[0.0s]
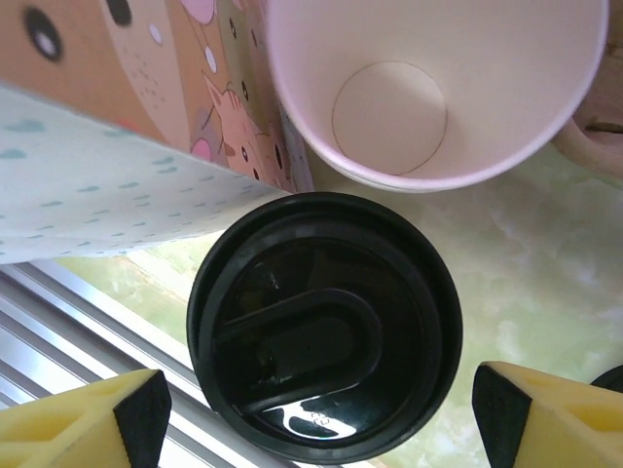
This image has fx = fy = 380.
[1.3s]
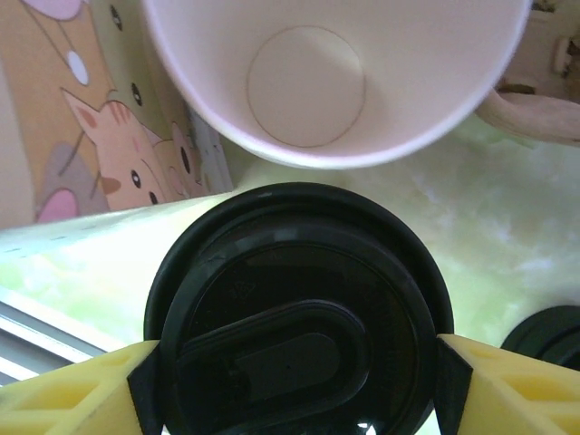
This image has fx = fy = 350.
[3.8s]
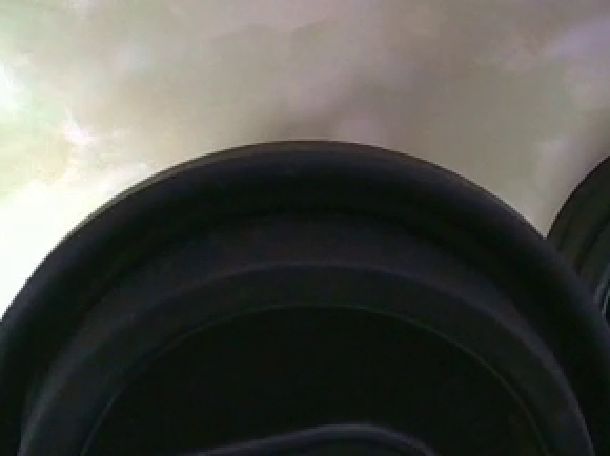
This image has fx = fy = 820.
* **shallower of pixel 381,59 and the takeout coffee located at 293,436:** the takeout coffee located at 293,436
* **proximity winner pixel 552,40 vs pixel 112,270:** pixel 112,270
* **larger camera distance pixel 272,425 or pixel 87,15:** pixel 87,15
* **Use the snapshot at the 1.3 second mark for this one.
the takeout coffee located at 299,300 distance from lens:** 8.6 centimeters
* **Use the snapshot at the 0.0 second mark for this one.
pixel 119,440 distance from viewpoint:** 7.2 centimeters
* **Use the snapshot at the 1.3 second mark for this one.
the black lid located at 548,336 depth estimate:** 19.6 centimeters
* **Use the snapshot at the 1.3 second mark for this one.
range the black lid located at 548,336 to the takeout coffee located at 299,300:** 18.5 centimeters
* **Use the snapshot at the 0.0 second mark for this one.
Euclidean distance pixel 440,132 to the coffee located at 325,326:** 15.0 centimeters
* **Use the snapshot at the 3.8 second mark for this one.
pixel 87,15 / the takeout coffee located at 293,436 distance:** 14.1 centimeters
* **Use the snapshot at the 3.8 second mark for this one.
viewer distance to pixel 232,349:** 8.9 centimeters
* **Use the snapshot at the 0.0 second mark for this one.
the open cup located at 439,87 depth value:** 20.4 centimeters
